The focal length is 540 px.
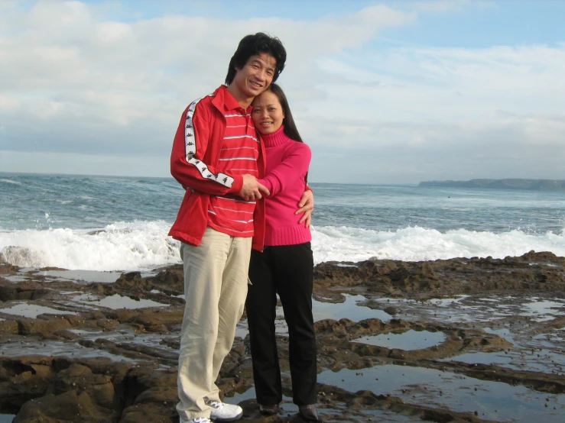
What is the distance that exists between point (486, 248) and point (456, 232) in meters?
3.32

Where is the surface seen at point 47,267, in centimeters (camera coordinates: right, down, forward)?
(-403, 96, 921)

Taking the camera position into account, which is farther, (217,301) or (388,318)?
(388,318)

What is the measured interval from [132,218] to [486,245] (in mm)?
11657

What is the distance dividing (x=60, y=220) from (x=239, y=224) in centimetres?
1577

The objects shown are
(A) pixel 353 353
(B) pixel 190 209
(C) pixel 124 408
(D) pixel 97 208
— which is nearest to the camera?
(B) pixel 190 209

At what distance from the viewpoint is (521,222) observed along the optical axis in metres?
22.4

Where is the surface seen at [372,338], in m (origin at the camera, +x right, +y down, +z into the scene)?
(0.88, 1.24, 5.21)

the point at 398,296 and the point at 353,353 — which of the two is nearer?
the point at 353,353

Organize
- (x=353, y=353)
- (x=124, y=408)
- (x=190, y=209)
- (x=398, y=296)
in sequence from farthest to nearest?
(x=398, y=296) → (x=353, y=353) → (x=124, y=408) → (x=190, y=209)

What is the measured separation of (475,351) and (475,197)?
43408mm

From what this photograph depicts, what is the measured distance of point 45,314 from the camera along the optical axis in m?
5.64

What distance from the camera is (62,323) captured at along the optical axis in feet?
17.2

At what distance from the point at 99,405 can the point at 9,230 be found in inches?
468

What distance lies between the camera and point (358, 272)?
9.05 m

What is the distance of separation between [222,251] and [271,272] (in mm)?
415

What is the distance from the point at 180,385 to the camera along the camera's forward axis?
9.65 feet

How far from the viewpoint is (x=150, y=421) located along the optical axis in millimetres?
3092

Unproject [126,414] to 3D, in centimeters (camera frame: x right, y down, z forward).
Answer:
(-92, 120, 317)

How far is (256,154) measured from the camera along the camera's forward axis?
3158 millimetres

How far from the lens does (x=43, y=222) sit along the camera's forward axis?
16844mm

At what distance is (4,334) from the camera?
4.89 m

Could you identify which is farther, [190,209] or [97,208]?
[97,208]
